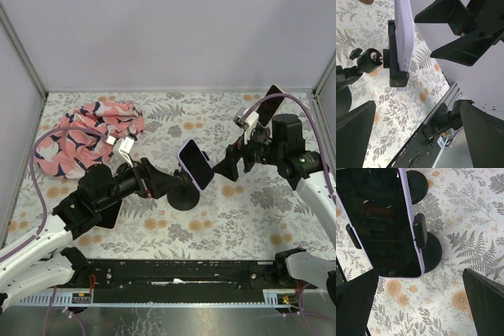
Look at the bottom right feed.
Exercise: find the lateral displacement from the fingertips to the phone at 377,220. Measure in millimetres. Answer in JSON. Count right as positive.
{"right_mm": -47}
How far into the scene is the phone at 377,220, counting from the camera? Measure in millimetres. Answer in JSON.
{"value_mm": 163}
